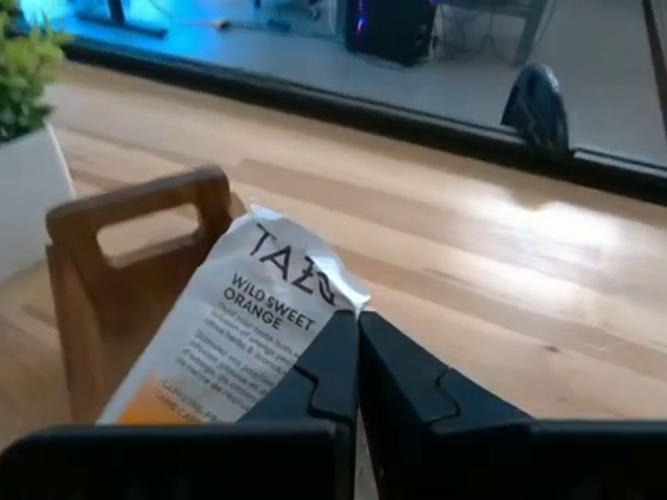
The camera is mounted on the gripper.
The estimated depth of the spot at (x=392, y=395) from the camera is 0.07 meters.
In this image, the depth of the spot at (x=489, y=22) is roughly 2.90 meters.
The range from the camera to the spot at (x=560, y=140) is 0.29 meters.
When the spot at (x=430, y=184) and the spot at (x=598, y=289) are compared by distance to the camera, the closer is the spot at (x=598, y=289).
